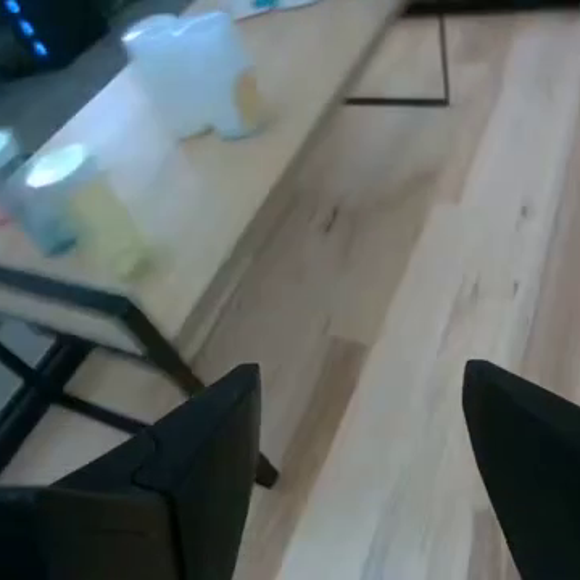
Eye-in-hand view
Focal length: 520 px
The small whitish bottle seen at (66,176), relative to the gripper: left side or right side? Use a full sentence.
Measured against the claw, the small whitish bottle seen at (66,176) lies left.

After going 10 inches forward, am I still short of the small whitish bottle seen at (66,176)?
no

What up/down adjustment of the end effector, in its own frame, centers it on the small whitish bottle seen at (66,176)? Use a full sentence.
For the arm to point straight at the small whitish bottle seen at (66,176), its up/down shift in the gripper's own frame is 1.1 inches up.

